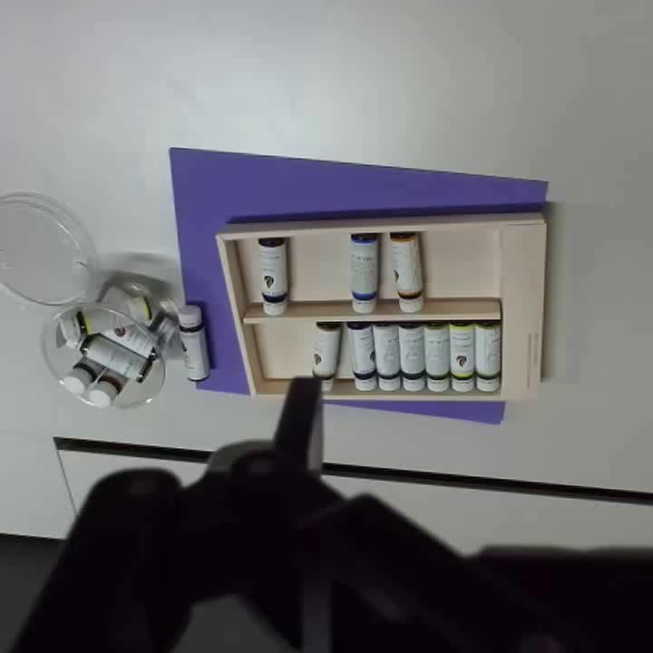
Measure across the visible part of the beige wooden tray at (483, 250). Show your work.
Actual size: about 28.6 cm
Edges: (234, 315), (542, 306)
Apparent size = sqrt((542 - 234)^2 + (315 - 306)^2) = 308 px
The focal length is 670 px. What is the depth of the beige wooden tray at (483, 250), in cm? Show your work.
Distance = focal length * actual size / apparent size = 670 * 28.6 / 308 = 62.2 cm
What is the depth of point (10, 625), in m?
0.828
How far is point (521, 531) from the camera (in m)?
0.786
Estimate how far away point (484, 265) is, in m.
0.603
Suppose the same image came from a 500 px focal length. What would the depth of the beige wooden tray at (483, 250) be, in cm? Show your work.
Distance = focal length * actual size / apparent size = 500 * 28.6 / 308 = 46.4 cm
